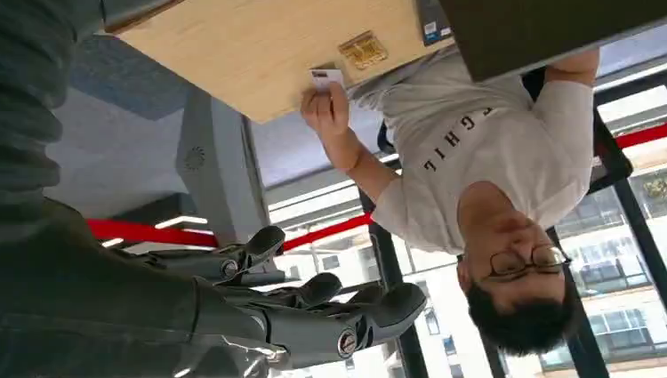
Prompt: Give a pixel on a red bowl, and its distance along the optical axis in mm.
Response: Not in view

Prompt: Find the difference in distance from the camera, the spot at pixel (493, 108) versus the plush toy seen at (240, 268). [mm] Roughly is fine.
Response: Plush toy not visible

